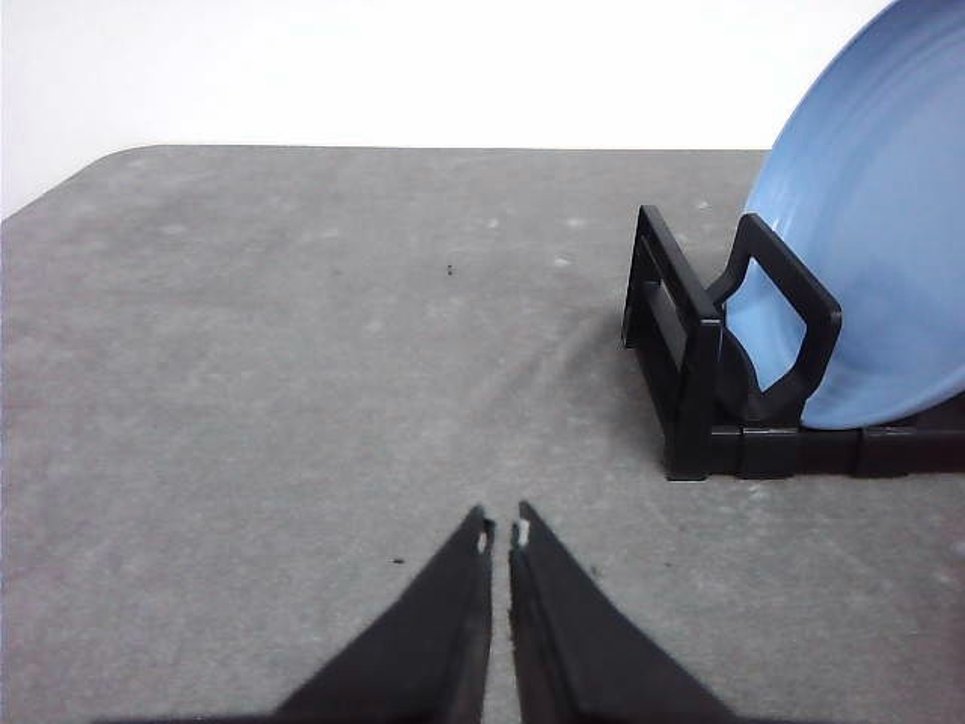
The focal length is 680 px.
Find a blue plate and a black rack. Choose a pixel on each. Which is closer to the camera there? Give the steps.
Blue plate: at (860, 187), depth ≈ 34.2 cm
Black rack: at (726, 426), depth ≈ 29.5 cm
Comparison: 29.5 < 34.2
Closer: black rack
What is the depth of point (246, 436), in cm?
32.0
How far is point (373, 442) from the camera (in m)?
0.317
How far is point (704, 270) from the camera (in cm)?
47.4
